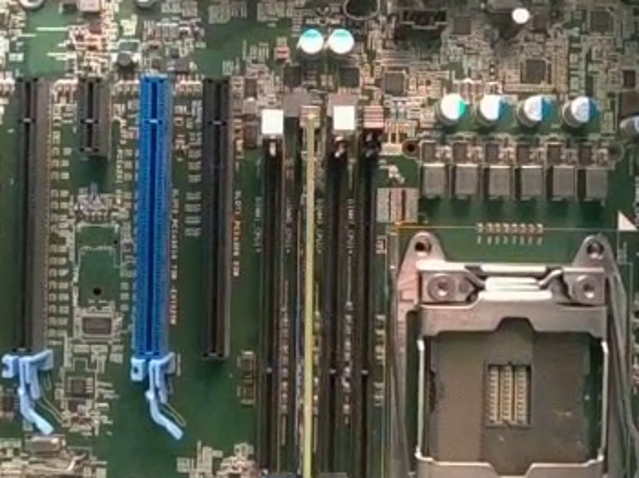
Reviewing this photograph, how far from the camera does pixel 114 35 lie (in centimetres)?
23.4

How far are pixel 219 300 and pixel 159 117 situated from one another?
6.2cm

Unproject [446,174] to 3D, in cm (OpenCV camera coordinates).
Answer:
(4.1, -2.1, 23.8)

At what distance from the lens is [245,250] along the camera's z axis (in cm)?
23.7

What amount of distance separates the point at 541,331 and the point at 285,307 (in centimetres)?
8.2

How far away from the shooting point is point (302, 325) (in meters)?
0.232

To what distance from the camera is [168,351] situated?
0.236 m

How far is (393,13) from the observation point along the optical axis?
23.8cm

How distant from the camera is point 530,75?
0.239m

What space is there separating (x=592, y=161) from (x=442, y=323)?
0.241 ft

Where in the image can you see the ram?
(311,318)

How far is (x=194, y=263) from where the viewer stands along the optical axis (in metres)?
0.236

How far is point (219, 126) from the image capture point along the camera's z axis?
22.9cm

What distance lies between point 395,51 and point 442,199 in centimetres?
5.1

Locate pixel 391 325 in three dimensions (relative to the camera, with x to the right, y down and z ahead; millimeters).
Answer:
(23, 28, 233)
